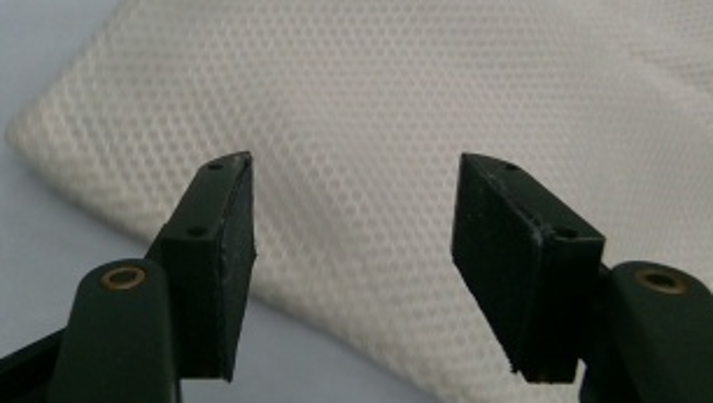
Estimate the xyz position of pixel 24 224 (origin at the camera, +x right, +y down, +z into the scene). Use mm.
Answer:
(-97, 7, 139)

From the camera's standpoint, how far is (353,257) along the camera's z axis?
0.166 m

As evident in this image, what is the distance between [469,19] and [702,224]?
0.425ft

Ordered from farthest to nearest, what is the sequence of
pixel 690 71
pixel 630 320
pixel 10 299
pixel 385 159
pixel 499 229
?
1. pixel 690 71
2. pixel 385 159
3. pixel 10 299
4. pixel 499 229
5. pixel 630 320

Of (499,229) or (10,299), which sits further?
(10,299)

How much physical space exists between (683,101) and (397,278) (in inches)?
6.87

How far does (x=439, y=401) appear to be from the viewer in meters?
0.161

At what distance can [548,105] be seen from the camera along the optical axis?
21.8 centimetres

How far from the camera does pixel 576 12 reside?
0.244m

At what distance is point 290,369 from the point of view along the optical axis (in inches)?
5.89

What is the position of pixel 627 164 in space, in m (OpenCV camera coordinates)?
(0.112, -0.016, 0.222)

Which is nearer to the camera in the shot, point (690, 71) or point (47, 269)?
point (47, 269)

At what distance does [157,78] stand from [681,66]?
0.243m

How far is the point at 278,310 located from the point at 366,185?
0.051 meters

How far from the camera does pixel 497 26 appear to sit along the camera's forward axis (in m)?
0.221

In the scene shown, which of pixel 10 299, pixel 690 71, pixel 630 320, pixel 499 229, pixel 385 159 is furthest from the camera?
pixel 690 71

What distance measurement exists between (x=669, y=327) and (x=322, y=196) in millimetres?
112

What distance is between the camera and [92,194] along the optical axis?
0.146 metres

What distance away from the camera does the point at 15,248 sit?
136 mm

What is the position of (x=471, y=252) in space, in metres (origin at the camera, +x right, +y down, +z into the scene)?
(0.022, 0.010, 0.101)

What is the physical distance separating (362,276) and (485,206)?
0.077m

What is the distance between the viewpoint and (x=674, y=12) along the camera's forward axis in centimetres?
27.3

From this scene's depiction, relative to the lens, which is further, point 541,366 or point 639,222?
point 639,222
